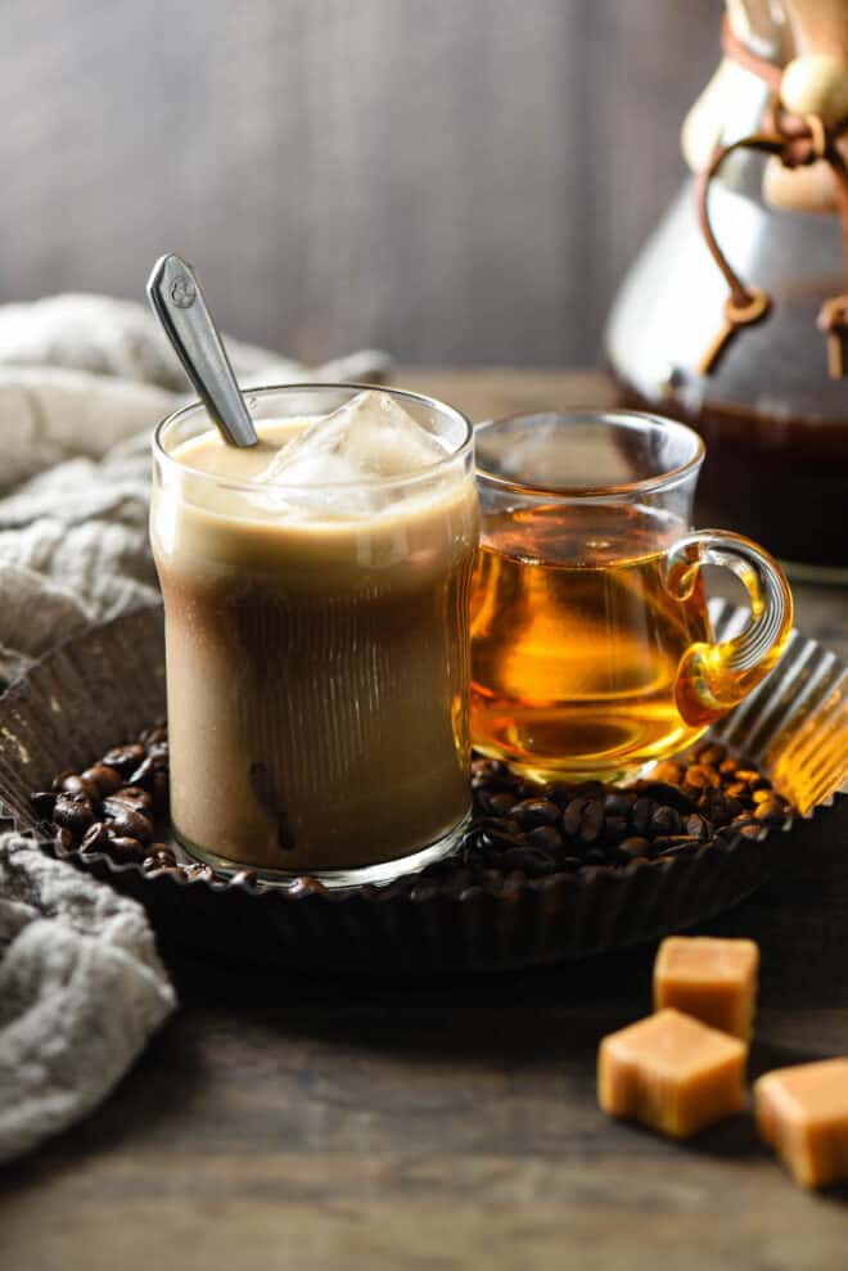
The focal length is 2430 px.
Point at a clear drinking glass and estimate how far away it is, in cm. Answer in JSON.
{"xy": [316, 650], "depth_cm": 54.3}
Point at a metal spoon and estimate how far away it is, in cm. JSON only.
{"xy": [199, 346], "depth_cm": 54.5}
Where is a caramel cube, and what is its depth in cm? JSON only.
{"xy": [671, 1073], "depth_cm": 48.3}
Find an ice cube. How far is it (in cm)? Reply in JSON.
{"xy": [356, 446], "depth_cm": 54.6}
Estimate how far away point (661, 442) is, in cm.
63.0
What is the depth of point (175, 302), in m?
0.541
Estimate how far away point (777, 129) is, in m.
0.686
